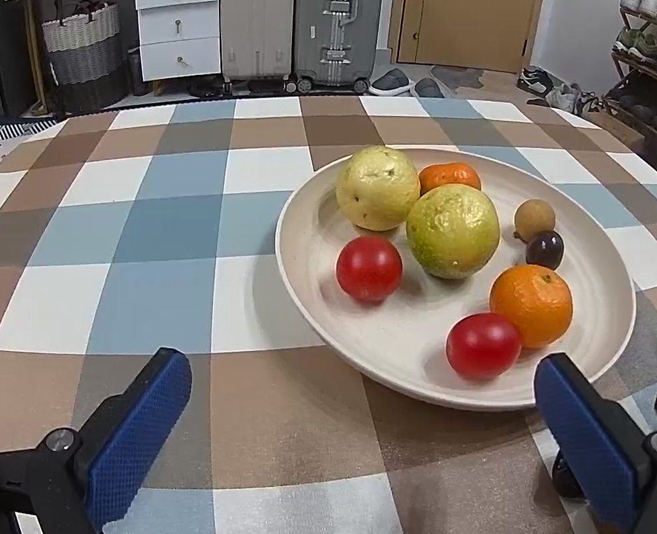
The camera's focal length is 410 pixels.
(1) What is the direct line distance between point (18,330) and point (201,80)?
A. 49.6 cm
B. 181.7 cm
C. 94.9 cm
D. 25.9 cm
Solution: B. 181.7 cm
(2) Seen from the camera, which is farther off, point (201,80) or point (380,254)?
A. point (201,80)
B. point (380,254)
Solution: A. point (201,80)
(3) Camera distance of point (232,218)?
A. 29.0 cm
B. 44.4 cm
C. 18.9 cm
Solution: A. 29.0 cm
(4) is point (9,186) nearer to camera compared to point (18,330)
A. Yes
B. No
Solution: B. No
